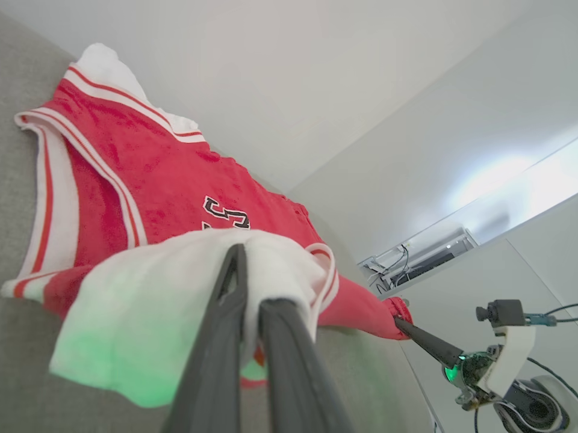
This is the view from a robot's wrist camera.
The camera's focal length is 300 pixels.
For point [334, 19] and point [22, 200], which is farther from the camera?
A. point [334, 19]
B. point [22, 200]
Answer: A
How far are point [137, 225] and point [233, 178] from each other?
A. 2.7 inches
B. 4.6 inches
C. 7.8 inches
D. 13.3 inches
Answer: C
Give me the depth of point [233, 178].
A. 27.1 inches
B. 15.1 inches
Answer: B
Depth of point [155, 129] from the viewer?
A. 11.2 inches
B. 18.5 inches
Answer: A
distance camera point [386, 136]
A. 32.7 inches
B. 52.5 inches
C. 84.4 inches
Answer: A
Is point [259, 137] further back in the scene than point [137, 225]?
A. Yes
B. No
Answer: A
